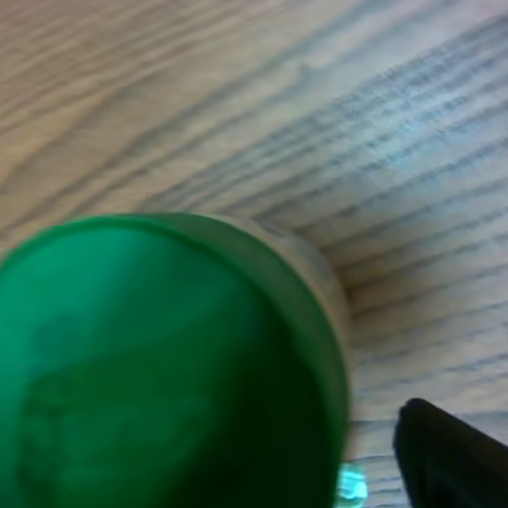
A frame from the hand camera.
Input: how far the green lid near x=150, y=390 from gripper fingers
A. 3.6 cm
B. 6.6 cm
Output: A.
